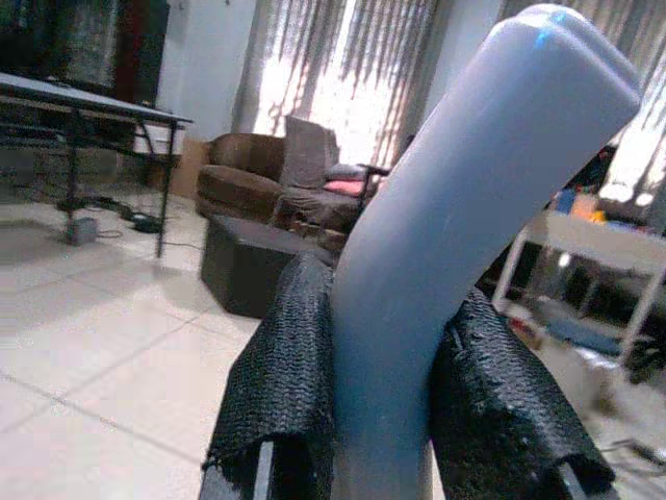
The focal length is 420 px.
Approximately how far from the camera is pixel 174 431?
2.967ft

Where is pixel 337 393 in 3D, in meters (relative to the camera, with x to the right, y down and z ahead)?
(0.001, 0.026, 0.073)

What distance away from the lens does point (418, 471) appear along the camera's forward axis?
0.077 meters

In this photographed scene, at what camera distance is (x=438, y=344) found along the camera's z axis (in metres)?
0.072

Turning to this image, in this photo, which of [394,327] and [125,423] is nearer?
[394,327]

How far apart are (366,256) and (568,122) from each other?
0.120 ft

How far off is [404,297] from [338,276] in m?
0.015

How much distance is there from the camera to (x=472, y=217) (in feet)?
0.211

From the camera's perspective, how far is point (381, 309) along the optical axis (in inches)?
2.73

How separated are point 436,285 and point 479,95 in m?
0.030

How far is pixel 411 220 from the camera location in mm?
66

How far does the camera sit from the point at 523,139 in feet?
0.205

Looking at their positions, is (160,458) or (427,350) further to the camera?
(160,458)

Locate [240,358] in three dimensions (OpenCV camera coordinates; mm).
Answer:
(-15, 19, 69)

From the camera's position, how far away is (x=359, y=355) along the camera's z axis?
0.237 feet

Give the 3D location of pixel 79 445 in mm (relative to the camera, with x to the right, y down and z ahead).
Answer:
(-495, 389, 818)

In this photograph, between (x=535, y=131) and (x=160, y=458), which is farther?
(x=160, y=458)

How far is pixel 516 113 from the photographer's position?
0.062 meters

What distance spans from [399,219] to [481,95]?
22 mm

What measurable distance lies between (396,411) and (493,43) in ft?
0.206

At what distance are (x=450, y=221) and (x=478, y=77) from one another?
0.023 meters
